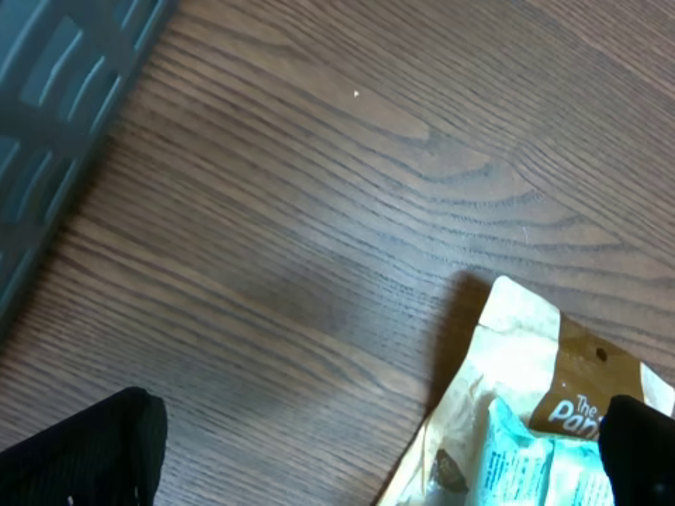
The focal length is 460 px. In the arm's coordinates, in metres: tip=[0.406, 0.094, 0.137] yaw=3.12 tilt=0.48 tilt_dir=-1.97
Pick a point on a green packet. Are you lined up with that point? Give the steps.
Green packet: at (540, 471)
Going straight down, the gripper lands at: (323, 316)
Gap right in the image ~ 0.090 m
Gap up in the image ~ -0.060 m
Image right, in the arm's axes = (cos(yaw), sin(yaw)) = (cos(3.12), sin(3.12)) = (-1.000, 0.022)
Image up, in the arm's axes = (-sin(yaw), cos(yaw)) = (-0.022, -1.000)
Move = gap right * image right + gap up * image up = 0.090 * (-1.000, 0.022) + (-0.060) * (-0.022, -1.000) = (-0.089, 0.062) m
Goal = tip + move = (0.406, 0.094) + (-0.089, 0.062) = (0.317, 0.156) m
Distance to move = sqrt((-0.089)**2 + 0.062**2) = 0.108 m
Lined up (within 0.02 m)? 0.108 >= 0.02, so no
